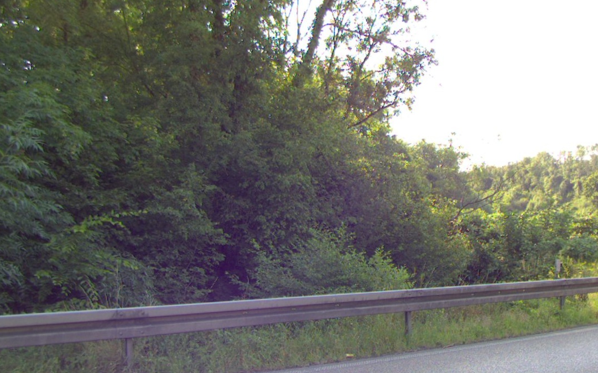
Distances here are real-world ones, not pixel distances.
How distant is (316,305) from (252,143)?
26.1 feet

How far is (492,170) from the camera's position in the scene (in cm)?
2491

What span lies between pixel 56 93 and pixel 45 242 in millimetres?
2569

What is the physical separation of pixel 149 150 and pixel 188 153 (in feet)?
4.67

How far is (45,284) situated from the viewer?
8.51 m

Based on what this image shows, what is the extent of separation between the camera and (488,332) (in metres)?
8.16

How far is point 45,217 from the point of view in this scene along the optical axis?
954cm

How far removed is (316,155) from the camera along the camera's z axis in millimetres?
19671

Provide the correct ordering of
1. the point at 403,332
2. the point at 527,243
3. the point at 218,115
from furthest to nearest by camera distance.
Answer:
the point at 527,243 → the point at 218,115 → the point at 403,332

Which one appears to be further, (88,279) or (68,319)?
(88,279)

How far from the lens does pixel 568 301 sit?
10.9 meters

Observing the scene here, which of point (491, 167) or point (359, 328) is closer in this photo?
point (359, 328)

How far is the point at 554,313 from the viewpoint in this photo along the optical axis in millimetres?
9613

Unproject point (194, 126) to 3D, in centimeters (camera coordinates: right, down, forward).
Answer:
(-261, -142, 1399)

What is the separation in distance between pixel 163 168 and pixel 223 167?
1.88 metres

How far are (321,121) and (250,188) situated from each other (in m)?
3.85

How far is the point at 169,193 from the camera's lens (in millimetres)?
11851

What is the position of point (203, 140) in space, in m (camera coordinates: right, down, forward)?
(-2.49, -1.14, 14.64)

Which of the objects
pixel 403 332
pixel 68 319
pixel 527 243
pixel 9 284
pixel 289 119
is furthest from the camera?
pixel 527 243

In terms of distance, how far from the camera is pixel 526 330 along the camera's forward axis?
8.38m

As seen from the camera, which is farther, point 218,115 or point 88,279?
point 218,115

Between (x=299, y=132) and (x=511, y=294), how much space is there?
784 cm

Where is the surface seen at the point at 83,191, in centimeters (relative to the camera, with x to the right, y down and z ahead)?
(-467, 12, 1214)
